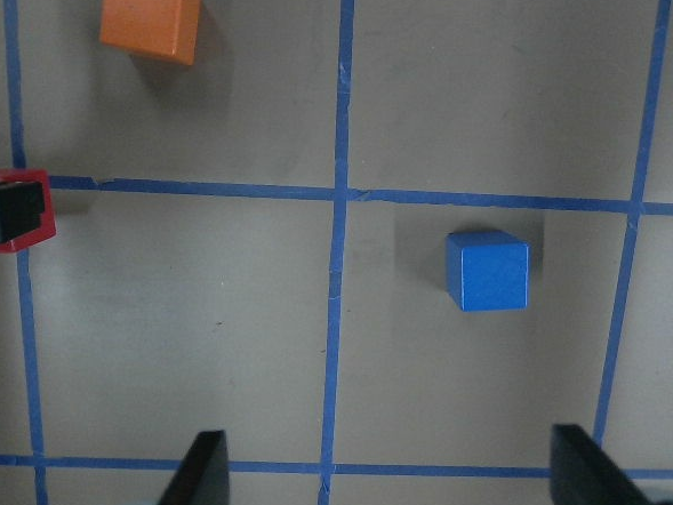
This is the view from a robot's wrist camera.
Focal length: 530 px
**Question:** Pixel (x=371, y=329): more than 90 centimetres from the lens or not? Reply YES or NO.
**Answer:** NO

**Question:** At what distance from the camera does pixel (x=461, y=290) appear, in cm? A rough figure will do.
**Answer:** 38 centimetres

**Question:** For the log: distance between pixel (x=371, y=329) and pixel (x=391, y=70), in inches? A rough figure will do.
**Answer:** 8 inches

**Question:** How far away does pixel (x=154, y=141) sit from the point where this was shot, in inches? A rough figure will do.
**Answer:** 16 inches

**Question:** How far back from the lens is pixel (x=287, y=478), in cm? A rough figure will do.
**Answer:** 46 centimetres

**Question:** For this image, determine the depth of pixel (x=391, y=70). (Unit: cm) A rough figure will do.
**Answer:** 39 centimetres

